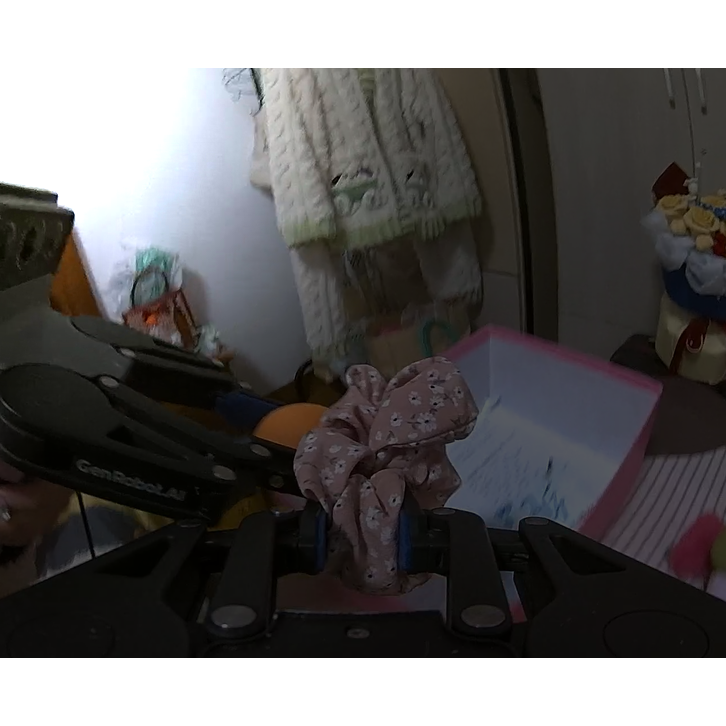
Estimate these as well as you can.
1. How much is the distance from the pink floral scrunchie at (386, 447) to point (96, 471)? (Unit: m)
0.086
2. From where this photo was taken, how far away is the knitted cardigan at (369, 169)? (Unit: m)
0.941
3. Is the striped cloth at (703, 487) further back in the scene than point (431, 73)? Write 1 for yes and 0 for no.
0
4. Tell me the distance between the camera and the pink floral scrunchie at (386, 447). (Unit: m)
0.131
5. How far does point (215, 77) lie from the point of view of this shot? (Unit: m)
1.165
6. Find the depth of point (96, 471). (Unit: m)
0.089
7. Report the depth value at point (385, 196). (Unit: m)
0.980
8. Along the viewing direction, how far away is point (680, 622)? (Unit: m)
0.042
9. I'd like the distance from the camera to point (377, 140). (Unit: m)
0.949
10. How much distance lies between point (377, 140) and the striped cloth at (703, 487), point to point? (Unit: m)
0.978
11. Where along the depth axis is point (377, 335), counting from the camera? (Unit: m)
1.340
